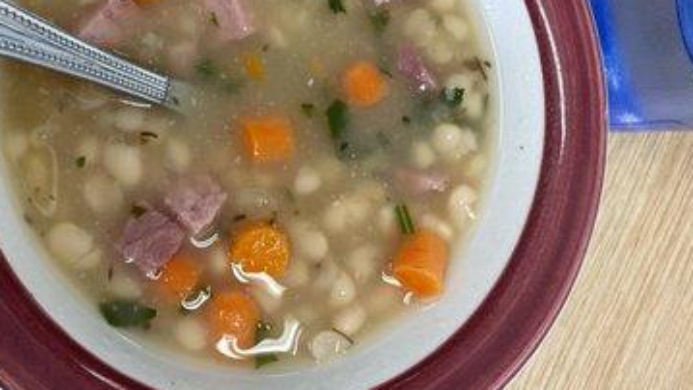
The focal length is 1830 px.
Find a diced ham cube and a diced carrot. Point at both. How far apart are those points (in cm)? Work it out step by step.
Diced ham cube: pixel (149, 242), depth ≈ 54.4 cm
Diced carrot: pixel (421, 263), depth ≈ 55.4 cm
Difference in the image plane ≈ 8.2 cm
Depth difference = 55.4 - 54.4 = 1.0 cm
Total distance = sqrt(difference in the image plane^2 + depth difference^2) = sqrt(8.2^2 + 1.0^2) = 8.3 cm
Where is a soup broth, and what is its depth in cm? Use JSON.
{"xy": [269, 120], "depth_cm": 56.0}
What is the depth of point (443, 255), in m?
0.555
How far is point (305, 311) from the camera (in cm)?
55.9
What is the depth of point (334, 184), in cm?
56.3
